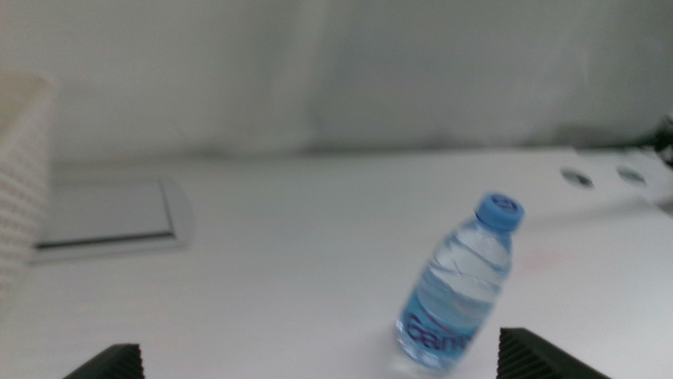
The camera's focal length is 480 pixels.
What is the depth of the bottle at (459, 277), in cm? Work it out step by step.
Physical size ≈ 5.2 cm
Edges: (429, 262), (496, 297)
Size in the image = √((496 − 429)² + (297 − 262)²) = 76 px
Distance from the camera = focal length × physical size / size in the image = 480 × 5.2 / 76 = 32.8 cm
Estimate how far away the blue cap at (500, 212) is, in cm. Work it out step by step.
Physical size ≈ 2.6 cm
Edges: (482, 203), (519, 222)
Size in the image = √((519 − 482)² + (222 − 203)²) = 42 px
Distance from the camera = focal length × physical size / size in the image = 480 × 2.6 / 42 = 29.7 cm
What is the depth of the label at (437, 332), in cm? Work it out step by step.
Physical size ≈ 5.3 cm
Edges: (404, 311), (464, 349)
Size in the image = √((464 − 404)² + (349 − 311)²) = 71 px
Distance from the camera = focal length × physical size / size in the image = 480 × 5.3 / 71 = 35.8 cm
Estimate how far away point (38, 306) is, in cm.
37.6
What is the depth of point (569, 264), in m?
0.517
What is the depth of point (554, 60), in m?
0.727
